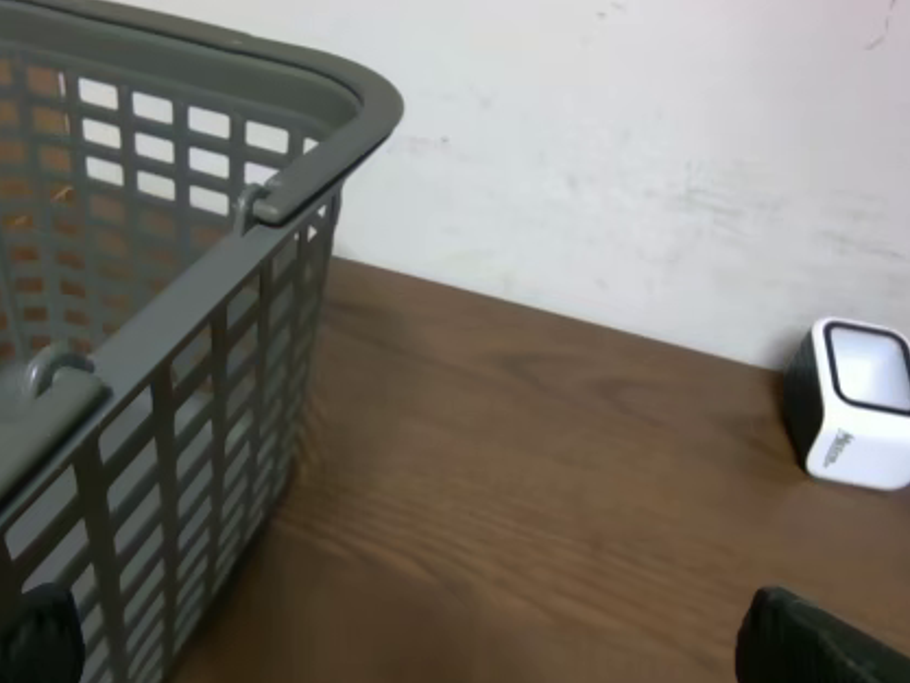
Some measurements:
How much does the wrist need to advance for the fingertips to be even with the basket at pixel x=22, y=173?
Something like 37.1 cm.

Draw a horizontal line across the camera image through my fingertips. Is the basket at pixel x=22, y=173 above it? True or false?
True.

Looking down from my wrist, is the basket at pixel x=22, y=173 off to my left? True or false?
True

